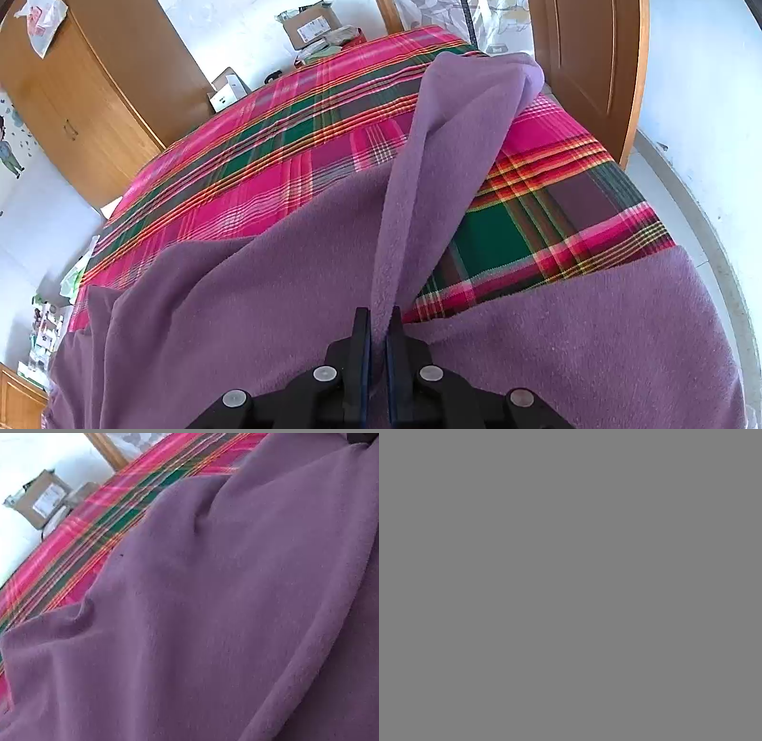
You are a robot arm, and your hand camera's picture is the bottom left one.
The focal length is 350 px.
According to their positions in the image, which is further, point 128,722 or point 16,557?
point 16,557

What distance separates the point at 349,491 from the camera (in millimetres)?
182

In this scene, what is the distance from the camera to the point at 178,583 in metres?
0.181

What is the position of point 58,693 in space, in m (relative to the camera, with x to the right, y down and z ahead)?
(-0.070, 0.053, 0.170)

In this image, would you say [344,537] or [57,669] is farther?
[57,669]

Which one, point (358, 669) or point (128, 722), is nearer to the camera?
point (358, 669)

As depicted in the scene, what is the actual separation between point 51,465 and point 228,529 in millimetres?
1401

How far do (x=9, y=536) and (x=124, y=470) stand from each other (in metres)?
1.001

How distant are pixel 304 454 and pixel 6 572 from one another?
1.482m

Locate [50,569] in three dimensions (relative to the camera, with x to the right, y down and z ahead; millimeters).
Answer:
(-184, -30, 445)

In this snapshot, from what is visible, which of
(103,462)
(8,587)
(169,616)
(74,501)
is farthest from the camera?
(103,462)

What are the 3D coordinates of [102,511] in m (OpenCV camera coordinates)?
(-0.124, -0.112, 0.490)

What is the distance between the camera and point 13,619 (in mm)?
411

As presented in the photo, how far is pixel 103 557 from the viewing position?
0.352 m

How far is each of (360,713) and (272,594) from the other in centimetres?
6.8

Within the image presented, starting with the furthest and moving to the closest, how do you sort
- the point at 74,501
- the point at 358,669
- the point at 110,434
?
the point at 110,434
the point at 74,501
the point at 358,669

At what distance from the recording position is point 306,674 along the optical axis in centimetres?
11.6

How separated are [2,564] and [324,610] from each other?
1557 millimetres

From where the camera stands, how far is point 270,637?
0.139m

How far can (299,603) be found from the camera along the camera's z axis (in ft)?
0.476

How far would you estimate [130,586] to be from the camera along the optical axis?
0.179 m

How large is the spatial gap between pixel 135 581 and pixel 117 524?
0.244m

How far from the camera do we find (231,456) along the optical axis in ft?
1.203
